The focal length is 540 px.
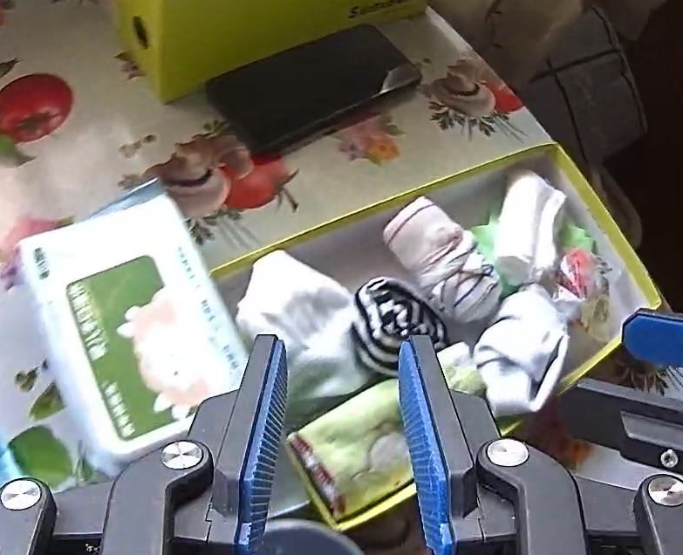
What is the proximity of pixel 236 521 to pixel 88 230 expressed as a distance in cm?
21.4

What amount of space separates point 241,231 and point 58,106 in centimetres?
17.1

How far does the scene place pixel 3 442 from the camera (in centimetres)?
24.1

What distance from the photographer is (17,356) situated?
0.267 metres

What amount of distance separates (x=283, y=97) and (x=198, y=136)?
0.228ft

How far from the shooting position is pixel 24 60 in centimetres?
34.5

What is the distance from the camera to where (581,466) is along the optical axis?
0.321 metres

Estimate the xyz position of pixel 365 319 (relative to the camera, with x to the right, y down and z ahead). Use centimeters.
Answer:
(1.3, 2.3, 28.6)

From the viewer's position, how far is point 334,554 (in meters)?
0.217

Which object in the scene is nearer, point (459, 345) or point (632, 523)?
point (632, 523)

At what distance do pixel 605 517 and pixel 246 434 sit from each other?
6.1 cm

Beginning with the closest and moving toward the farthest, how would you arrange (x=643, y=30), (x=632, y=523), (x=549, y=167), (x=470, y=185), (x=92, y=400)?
(x=632, y=523)
(x=92, y=400)
(x=470, y=185)
(x=549, y=167)
(x=643, y=30)

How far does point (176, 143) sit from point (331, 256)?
0.135m

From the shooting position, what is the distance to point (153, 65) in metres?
0.335

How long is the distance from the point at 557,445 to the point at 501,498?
0.926 ft

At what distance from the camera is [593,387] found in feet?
0.442

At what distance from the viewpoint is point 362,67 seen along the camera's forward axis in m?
0.403

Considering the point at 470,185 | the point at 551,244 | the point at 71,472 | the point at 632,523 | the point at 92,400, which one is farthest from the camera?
the point at 470,185

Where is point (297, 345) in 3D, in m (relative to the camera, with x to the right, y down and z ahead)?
(-0.022, 0.034, 0.266)

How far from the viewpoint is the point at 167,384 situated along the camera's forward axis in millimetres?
222

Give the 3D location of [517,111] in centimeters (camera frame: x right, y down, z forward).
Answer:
(15.4, -14.1, 43.2)

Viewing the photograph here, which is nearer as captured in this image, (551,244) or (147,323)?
(147,323)

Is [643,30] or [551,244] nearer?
[551,244]
